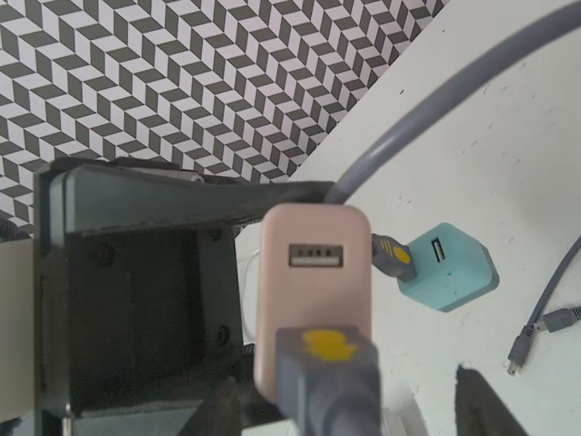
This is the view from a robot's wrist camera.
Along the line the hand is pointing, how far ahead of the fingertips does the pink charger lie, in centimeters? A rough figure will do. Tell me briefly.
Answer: The pink charger: 1 centimetre.
